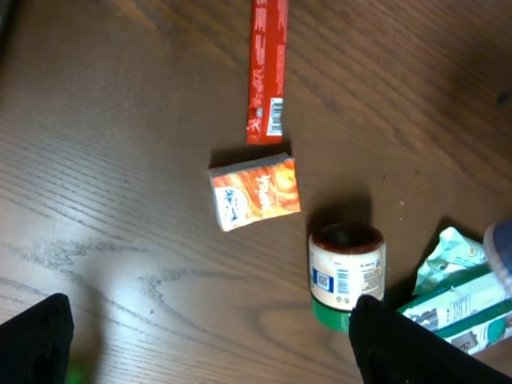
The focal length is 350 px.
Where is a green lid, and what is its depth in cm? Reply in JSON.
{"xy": [332, 318], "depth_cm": 32.1}
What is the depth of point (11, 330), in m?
0.07
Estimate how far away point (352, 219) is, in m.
0.35
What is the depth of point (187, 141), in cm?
30.5
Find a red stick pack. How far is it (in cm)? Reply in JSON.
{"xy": [268, 28], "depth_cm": 28.1}
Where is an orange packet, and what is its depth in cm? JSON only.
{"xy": [254, 185], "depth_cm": 29.3}
